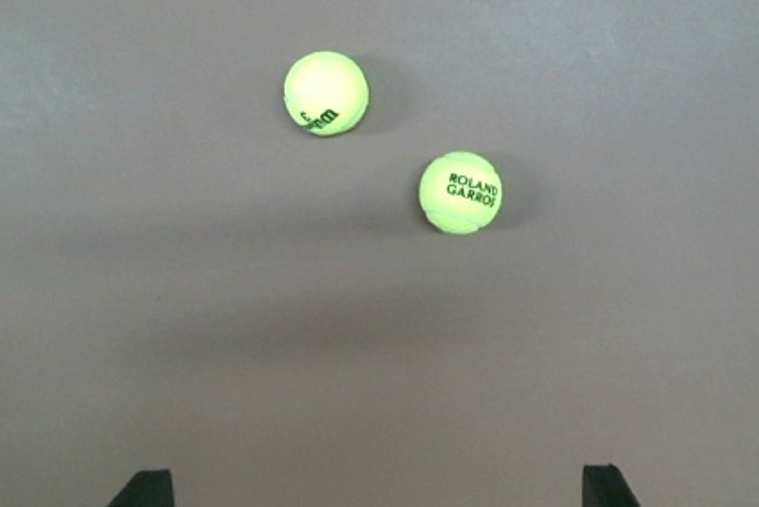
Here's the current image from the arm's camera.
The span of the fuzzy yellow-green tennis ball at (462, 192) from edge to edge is 0.07 metres.
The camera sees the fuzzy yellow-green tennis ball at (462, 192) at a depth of 0.55 metres.
